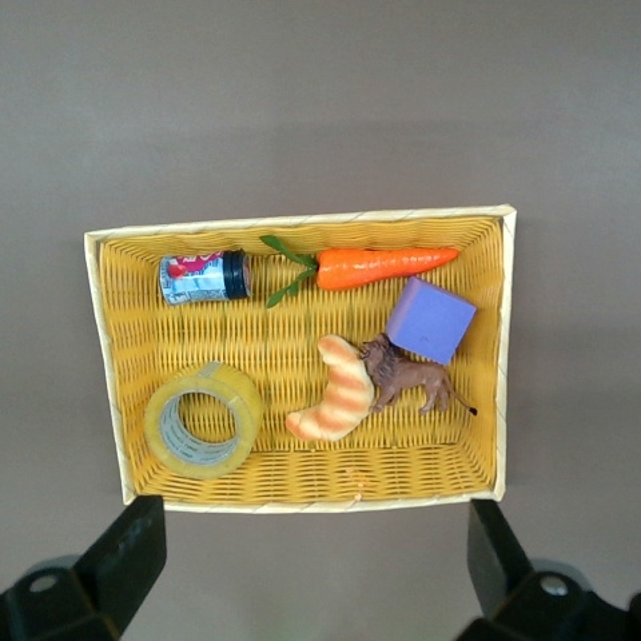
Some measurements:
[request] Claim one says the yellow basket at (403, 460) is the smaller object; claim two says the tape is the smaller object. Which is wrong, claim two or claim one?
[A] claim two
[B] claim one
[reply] [B]
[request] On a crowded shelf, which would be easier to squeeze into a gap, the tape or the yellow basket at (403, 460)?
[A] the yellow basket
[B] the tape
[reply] [B]
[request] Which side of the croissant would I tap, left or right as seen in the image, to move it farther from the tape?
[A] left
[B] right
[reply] [A]
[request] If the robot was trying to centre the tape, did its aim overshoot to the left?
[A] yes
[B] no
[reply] [B]
